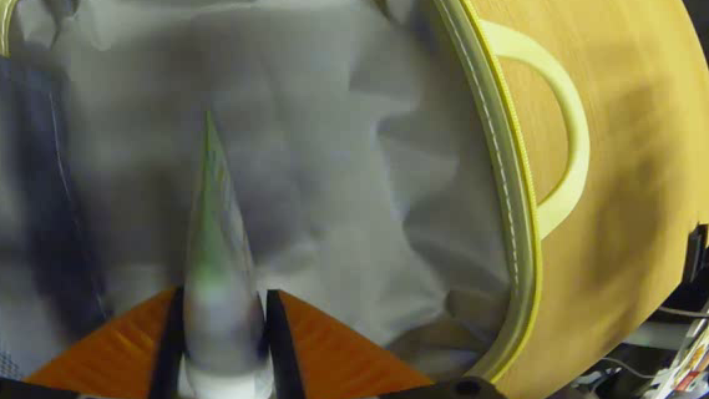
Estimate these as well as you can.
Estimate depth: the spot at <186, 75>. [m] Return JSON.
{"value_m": 0.188}
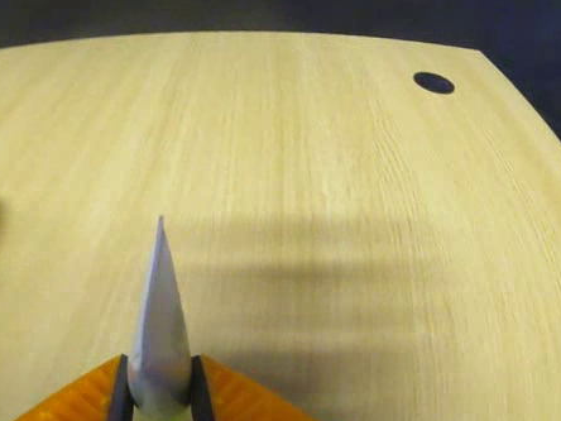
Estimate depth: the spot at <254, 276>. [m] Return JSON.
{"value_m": 0.286}
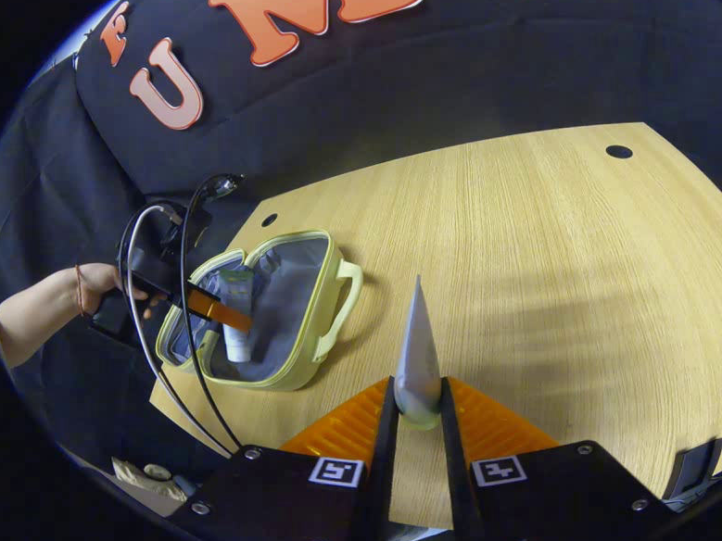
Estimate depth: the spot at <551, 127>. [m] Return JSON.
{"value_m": 0.467}
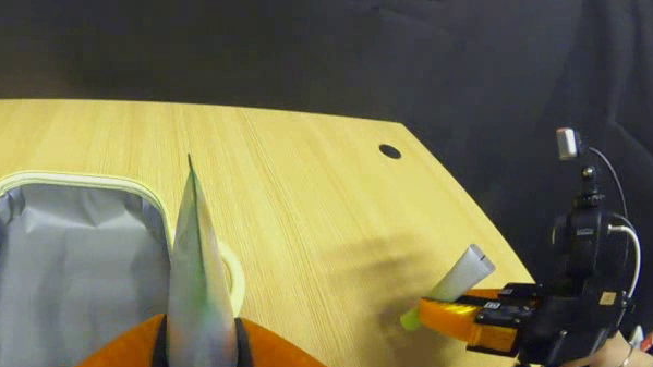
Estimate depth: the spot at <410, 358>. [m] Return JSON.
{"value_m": 0.372}
